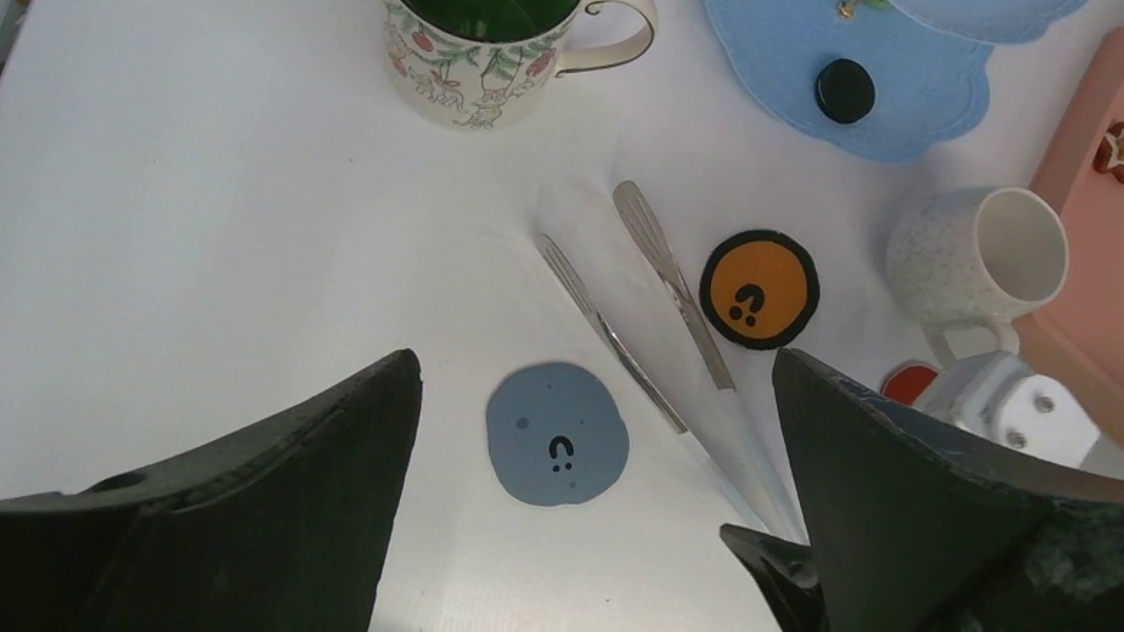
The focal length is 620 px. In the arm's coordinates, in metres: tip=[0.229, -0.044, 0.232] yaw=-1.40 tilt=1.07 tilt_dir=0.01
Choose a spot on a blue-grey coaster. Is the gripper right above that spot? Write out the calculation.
Blue-grey coaster: at (556, 427)
Going straight down, the gripper lands at: (496, 381)
Error right in the image ≈ 0.037 m
Error up in the image ≈ -0.028 m
Image right, in the arm's axes = (cos(yaw), sin(yaw)) = (cos(-1.40), sin(-1.40)) = (0.170, -0.985)
Image up, in the arm's axes = (-sin(yaw), cos(yaw)) = (0.985, 0.170)
Move = error right × image right + error up × image up = 0.037 × (0.170, -0.985) + (-0.028) × (0.985, 0.170) = (-0.021, -0.041) m
Target = tip + move = (0.229, -0.044) + (-0.021, -0.041) = (0.208, -0.085) m
Distance to move = √((-0.021)² + (-0.041)²) = 0.046 m
Lined up (within 0.02 m)? 0.046 ≥ 0.02, so no
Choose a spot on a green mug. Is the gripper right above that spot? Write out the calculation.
Green mug: at (485, 0)
Going straight down, the gripper lands at: (496, 381)
Error right in the image ≈ -0.014 m
Error up in the image ≈ 0.234 m
Image right, in the arm's axes = (cos(yaw), sin(yaw)) = (cos(-1.40), sin(-1.40)) = (0.170, -0.985)
Image up, in the arm's axes = (-sin(yaw), cos(yaw)) = (0.985, 0.170)
Move = error right × image right + error up × image up = -0.014 × (0.170, -0.985) + 0.234 × (0.985, 0.170) = (0.228, 0.054) m
Target = tip + move = (0.229, -0.044) + (0.228, 0.054) = (0.457, 0.010) m
Distance to move = √(0.228² + 0.054²) = 0.234 m
Lined up (within 0.02 m)? 0.234 ≥ 0.02, so no
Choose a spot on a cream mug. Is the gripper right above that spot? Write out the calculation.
Cream mug: at (1008, 260)
Going straight down, the gripper lands at: (496, 381)
Error right in the image ≈ 0.336 m
Error up in the image ≈ 0.080 m
Image right, in the arm's axes = (cos(yaw), sin(yaw)) = (cos(-1.40), sin(-1.40)) = (0.170, -0.985)
Image up, in the arm's axes = (-sin(yaw), cos(yaw)) = (0.985, 0.170)
Move = error right × image right + error up × image up = 0.336 × (0.170, -0.985) + 0.080 × (0.985, 0.170) = (0.136, -0.317) m
Target = tip + move = (0.229, -0.044) + (0.136, -0.317) = (0.365, -0.361) m
Distance to move = √(0.136² + (-0.317)²) = 0.345 m
Lined up (within 0.02 m)? 0.345 ≥ 0.02, so no
